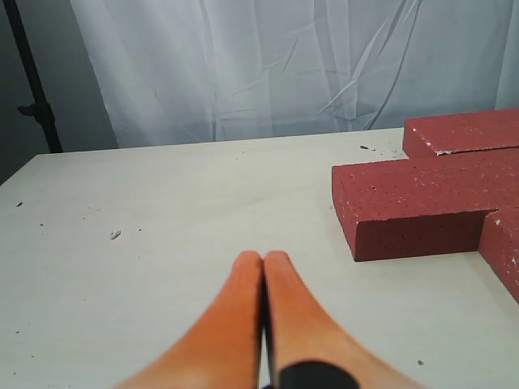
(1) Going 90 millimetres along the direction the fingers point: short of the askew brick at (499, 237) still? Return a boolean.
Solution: true
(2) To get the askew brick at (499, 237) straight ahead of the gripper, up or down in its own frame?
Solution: down
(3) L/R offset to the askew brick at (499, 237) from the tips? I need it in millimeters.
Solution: right by 212 millimetres
